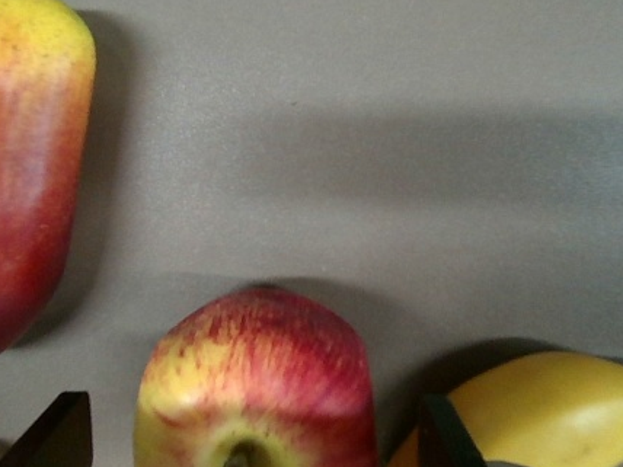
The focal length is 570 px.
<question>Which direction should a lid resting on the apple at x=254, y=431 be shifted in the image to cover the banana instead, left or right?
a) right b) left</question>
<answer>a</answer>
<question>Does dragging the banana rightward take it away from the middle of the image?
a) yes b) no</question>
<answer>a</answer>
